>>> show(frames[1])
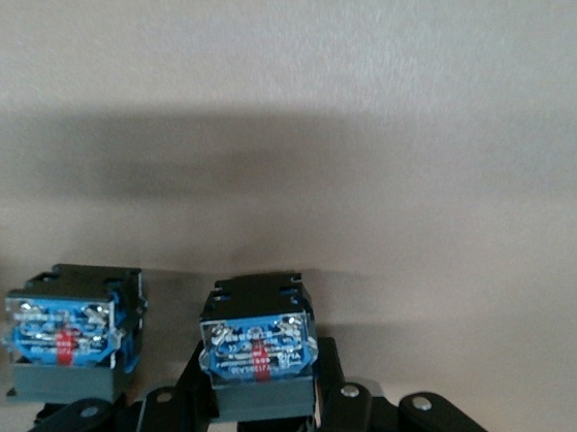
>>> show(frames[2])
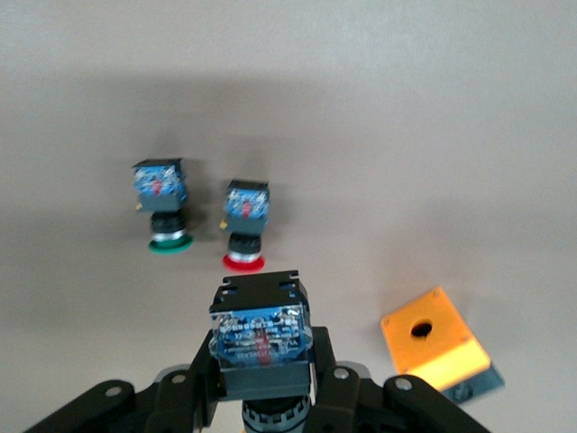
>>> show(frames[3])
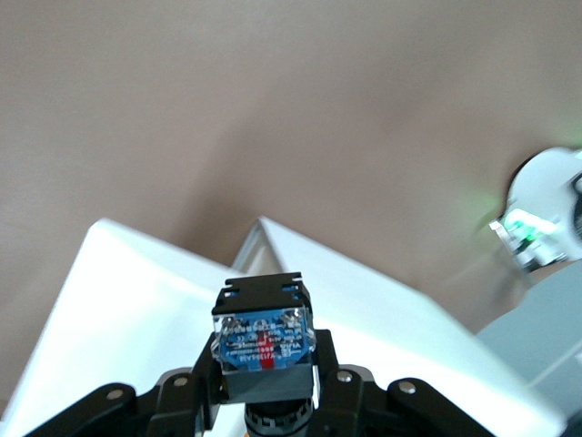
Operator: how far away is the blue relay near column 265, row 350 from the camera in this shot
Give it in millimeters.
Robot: 125 millimeters
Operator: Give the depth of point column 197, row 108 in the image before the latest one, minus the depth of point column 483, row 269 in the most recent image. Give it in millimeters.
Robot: -398 millimeters
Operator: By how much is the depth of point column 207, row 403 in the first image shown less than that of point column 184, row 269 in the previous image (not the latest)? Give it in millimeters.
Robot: 208 millimeters
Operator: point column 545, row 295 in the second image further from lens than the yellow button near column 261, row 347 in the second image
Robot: yes
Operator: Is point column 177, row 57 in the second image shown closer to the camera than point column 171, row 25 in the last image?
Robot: yes
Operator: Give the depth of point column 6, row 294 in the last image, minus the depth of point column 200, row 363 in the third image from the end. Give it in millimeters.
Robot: 359 millimeters
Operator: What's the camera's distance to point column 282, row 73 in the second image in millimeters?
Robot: 271 millimeters
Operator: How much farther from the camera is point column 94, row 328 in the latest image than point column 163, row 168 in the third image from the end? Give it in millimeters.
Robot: 141 millimeters
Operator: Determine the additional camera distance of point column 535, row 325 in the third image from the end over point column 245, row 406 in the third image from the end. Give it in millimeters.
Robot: 27 millimeters
